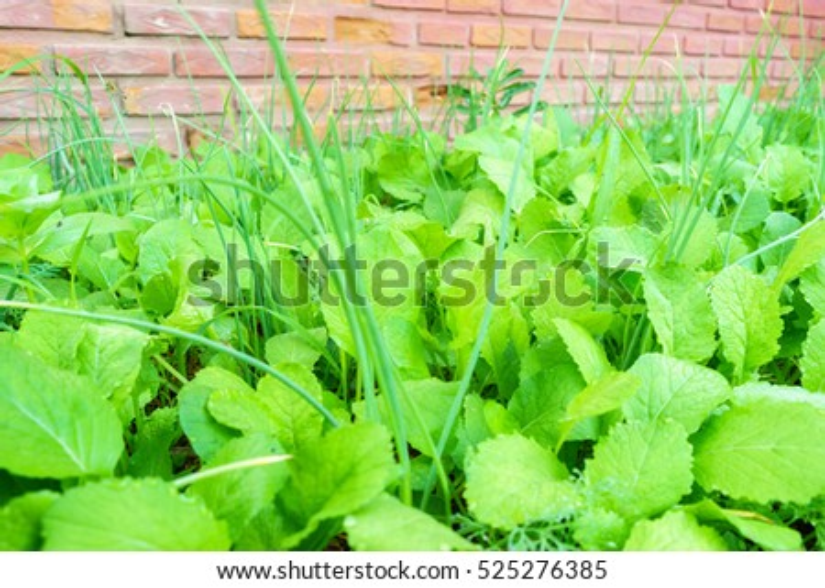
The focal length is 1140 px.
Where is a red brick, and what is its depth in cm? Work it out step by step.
Pixel: (118, 59)
Opposite edges: (54, 50), (171, 63)
Size in the image = sqrt((171 - 54)**2 + (63 - 50)**2) = 118 px
True size ~ 20.1 cm
Distance from the camera = focal length * true size / size in the image = 1140 * 20.1 / 118 = 194.2 cm
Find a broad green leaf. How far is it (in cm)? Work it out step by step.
Pixel: (131, 519)
Opposite edges: (44, 517), (224, 524)
Size in the image = sqrt((224 - 44)**2 + (524 - 517)**2) = 180 px
True size ~ 9.8 cm
Distance from the camera = focal length * true size / size in the image = 1140 * 9.8 / 180 = 62.1 cm
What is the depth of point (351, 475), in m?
0.654
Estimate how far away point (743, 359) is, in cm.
81.0
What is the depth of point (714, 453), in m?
0.722
